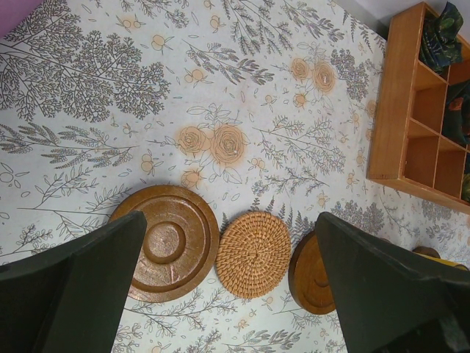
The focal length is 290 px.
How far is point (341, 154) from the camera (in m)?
0.392
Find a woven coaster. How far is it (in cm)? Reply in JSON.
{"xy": [253, 255], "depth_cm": 31.7}
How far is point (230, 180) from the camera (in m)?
0.310
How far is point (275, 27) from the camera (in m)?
0.335
